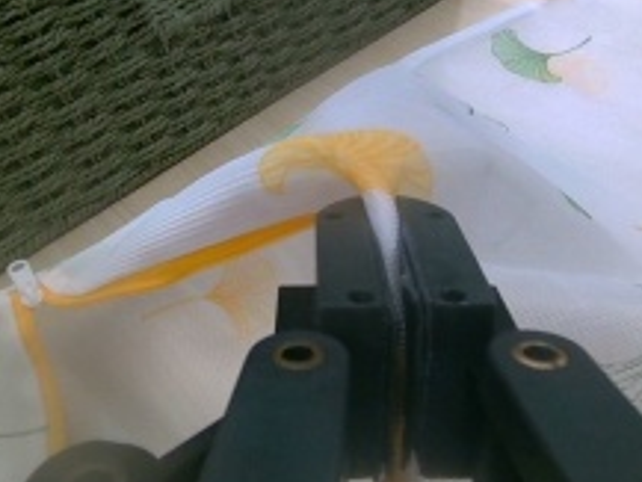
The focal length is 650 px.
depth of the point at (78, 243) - 12.9 in.
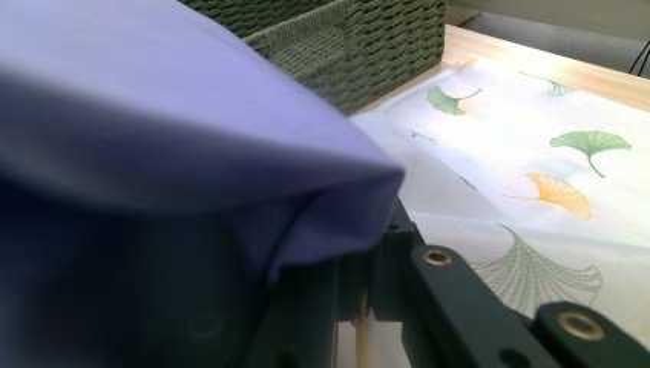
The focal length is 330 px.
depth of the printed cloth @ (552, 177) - 10.6 in.
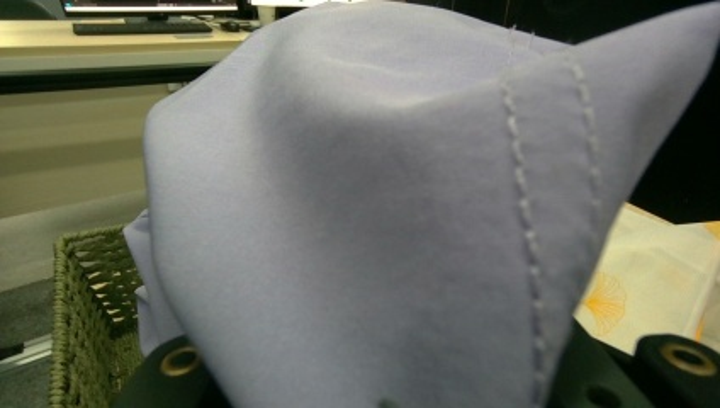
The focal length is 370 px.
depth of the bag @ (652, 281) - 12.6 in.
